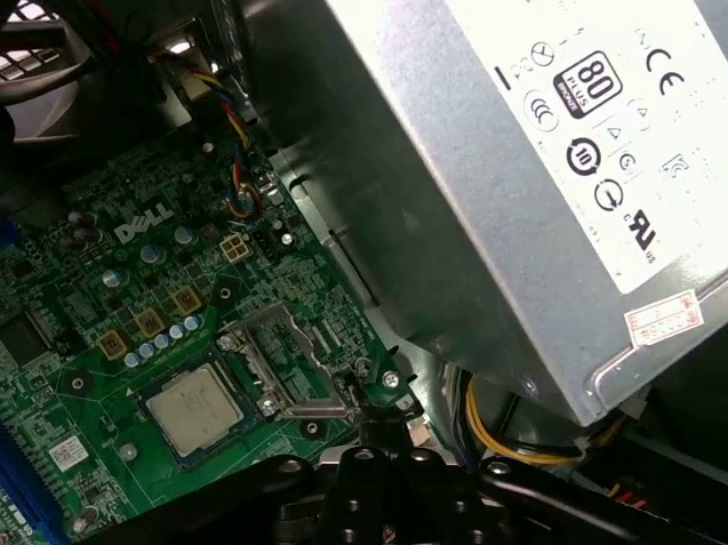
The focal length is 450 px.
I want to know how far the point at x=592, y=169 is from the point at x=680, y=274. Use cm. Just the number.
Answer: 2.6
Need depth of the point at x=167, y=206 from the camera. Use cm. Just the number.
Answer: 20.5
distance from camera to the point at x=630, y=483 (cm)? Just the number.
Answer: 19.6
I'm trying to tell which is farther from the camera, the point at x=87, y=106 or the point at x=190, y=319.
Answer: point at x=190, y=319
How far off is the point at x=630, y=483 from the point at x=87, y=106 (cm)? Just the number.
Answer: 25.5
